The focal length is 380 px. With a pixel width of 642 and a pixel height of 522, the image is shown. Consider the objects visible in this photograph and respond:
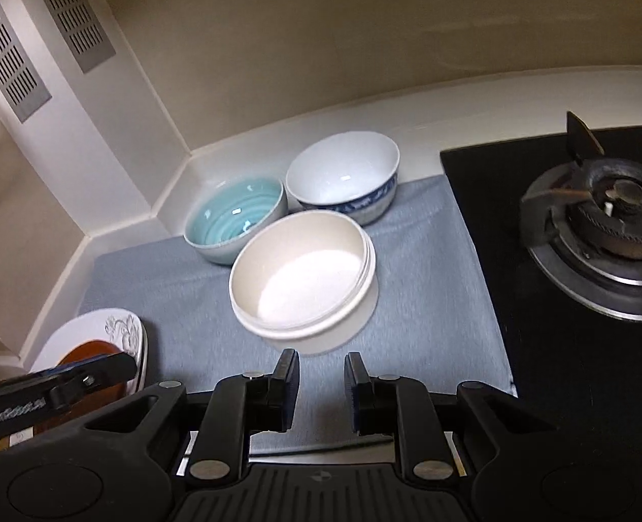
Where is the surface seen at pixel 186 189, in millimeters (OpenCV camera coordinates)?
(-206, -110, 546)

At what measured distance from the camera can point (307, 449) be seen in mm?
245

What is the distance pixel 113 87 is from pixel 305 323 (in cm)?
41.3

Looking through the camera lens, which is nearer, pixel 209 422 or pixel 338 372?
pixel 209 422

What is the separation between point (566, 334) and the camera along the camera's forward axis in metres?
0.234

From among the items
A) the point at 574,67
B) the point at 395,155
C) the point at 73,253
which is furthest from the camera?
the point at 73,253

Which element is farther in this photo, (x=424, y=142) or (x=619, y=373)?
(x=424, y=142)

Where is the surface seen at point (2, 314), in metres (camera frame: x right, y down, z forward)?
(-0.407, 0.064, 0.354)

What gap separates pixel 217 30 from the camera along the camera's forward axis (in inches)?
16.93

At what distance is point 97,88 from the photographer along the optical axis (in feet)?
1.267

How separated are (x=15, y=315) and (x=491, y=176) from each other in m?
0.605

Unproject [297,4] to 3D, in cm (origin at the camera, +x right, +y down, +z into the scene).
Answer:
(-3.0, -32.6, 40.2)

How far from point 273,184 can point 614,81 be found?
0.516 meters

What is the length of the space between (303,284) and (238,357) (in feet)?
0.300

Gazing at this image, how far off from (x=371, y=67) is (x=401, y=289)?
31.9 centimetres

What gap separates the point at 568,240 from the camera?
10.76 inches

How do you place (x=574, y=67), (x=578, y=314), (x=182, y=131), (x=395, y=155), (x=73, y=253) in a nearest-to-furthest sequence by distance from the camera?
(x=578, y=314) → (x=395, y=155) → (x=574, y=67) → (x=73, y=253) → (x=182, y=131)

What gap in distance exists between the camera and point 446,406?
0.275 ft

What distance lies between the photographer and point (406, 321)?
29.2 centimetres

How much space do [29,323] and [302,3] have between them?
549 mm

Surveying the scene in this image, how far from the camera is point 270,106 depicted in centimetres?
51.4

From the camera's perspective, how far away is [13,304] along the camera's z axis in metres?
0.373

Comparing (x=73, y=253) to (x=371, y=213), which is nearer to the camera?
(x=371, y=213)
